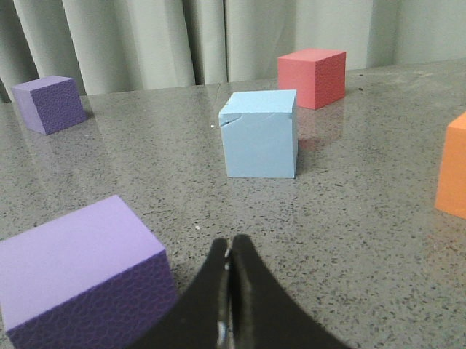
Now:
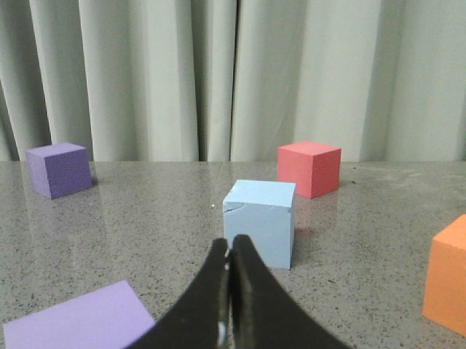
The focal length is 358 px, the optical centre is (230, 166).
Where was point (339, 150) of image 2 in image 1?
[344, 53]
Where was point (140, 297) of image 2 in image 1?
[144, 216]
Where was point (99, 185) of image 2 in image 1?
[94, 117]
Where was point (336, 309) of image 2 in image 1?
[344, 210]
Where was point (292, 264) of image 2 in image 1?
[297, 173]
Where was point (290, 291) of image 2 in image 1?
[295, 199]
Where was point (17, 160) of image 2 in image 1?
[8, 102]
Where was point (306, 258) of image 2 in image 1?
[312, 166]
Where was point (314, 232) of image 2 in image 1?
[320, 141]
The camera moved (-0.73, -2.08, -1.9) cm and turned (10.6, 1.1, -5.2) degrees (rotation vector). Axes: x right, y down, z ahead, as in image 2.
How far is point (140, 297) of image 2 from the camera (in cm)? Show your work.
Match in image 1: (144, 216)
Lens distortion: small
Without the rotation = (144, 216) rotated by (-10.6, -1.1, 5.2) degrees = (125, 278)
Shift in y = 278 − 297 = -19 px
Pixels from centre = 278 − 166 = 112 px
Depth = (focal length × move down − pixels from centre × move ahead) ÷ shift = (358 × (-2.08) − 112 × (-1.9)) ÷ (-19) = (-744.64 − (-212.8)) ÷ (-19) = -531.84 ÷ (-19) = 28.0 cm
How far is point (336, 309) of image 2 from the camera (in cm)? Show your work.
Match in image 1: (344, 210)
Lens distortion: small
Without the rotation = (344, 210) rotated by (-10.6, -1.1, 5.2) degrees = (334, 290)
Shift in y = 290 − 309 = -19 px
Pixels from centre = 290 − 166 = 124 px
Depth = (focal length × move down − pixels from centre × move ahead) ÷ shift = (358 × (-2.08) − 124 × (-1.9)) ÷ (-19) = (-744.64 − (-235.6)) ÷ (-19) = -509.04 ÷ (-19) = 26.8 cm
